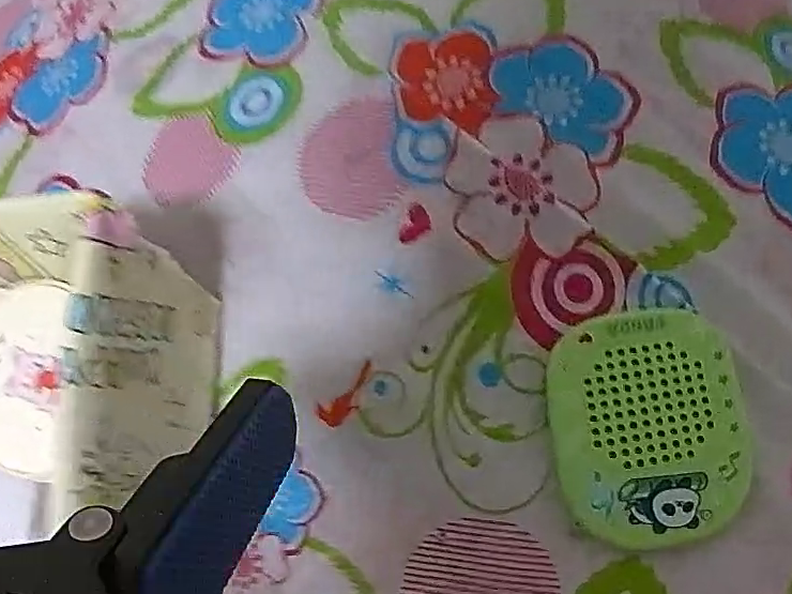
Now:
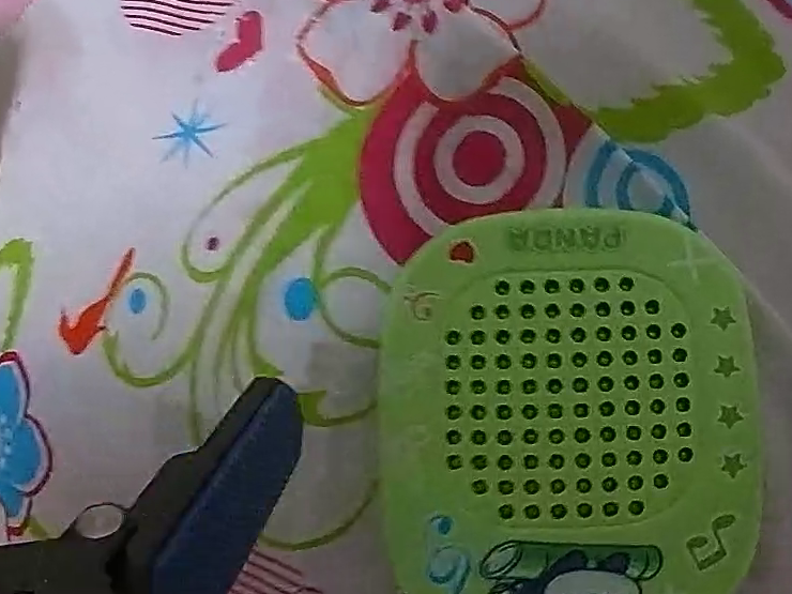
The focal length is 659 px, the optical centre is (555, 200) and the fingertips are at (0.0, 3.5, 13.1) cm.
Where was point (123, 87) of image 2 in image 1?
[328, 253]
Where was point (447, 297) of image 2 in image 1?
[581, 362]
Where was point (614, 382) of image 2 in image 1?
[670, 393]
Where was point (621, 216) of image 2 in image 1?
[661, 311]
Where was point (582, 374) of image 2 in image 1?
[655, 391]
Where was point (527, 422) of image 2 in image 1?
[631, 418]
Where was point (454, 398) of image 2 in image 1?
[593, 412]
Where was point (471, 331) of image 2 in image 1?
[596, 377]
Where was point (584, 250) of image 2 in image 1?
[646, 330]
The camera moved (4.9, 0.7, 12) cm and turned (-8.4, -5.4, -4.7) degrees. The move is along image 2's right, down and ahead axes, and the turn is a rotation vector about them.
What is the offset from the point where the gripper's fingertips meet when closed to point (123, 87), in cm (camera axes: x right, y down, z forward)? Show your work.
Match in image 1: (328, 253)
Lens distortion: too large to triangulate
Depth by eye ~ 15.0 cm
Right of the camera ~ -11.8 cm
Down from the camera ~ -3.1 cm
From the fingertips = (right, down, depth) - fingertips = (-11.8, -3.1, 15.0) - (0.0, 3.5, 13.1) = (-11.8, -6.6, 1.9) cm
Is that point where the fingertips would close? no
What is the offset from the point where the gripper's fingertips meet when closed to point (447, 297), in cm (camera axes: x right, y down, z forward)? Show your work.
Match in image 1: (581, 362)
Lens distortion: small
With the camera's turn undone = (581, 362) rotated by (8.4, 5.4, 4.7) degrees = (633, 267)
Shift in x = 633 - 447 = 186 px
Pixels from centre = 633 - 555 = 78 px
Depth = (focal length * move right - pixels from centre * move ahead) / shift = (659 * 4.9 - 78 * 12) / 186 = (3229.1 - 936) / 186 = 2293.1 / 186 = 12.3 cm
Right of the camera = (x - centre x) * depth / focal length = (447 - 555) * 12.3 / 659 = -2.0 cm
Down from the camera = (y - centre y) * depth / focal length = (297 - 200) * 12.3 / 659 = 1.8 cm
From the fingertips = (right, down, depth) - fingertips = (-2.0, 1.8, 12.3) - (0.0, 3.5, 13.1) = (-2.0, -1.7, -0.8) cm
Is that point where the fingertips would close? maybe
